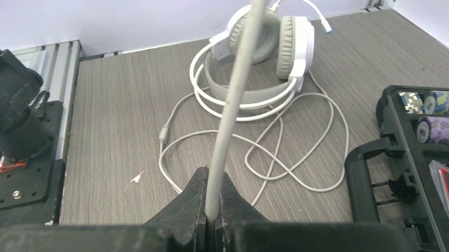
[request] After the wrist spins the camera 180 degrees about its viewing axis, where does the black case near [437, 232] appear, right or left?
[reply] left
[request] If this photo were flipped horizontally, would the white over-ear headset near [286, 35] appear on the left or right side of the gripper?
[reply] left
